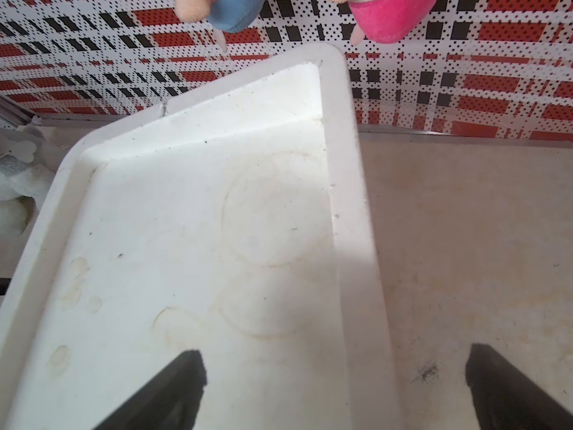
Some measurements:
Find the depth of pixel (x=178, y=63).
50.4 cm

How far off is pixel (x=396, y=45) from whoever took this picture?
35.4 cm

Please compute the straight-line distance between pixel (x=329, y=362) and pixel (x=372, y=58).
39.1 cm

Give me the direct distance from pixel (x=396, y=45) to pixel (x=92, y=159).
35.8 cm

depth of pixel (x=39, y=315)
19.0 cm

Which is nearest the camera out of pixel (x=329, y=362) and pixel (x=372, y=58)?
pixel (x=329, y=362)

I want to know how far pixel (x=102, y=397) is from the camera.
15.4 cm

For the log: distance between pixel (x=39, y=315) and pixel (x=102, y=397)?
7.0 cm

